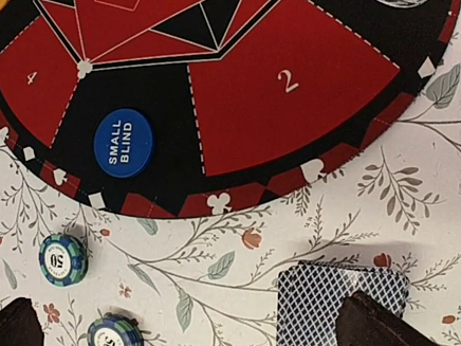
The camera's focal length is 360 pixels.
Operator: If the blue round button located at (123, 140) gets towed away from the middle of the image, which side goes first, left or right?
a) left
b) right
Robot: a
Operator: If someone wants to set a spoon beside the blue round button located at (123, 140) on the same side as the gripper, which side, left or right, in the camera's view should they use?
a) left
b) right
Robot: b
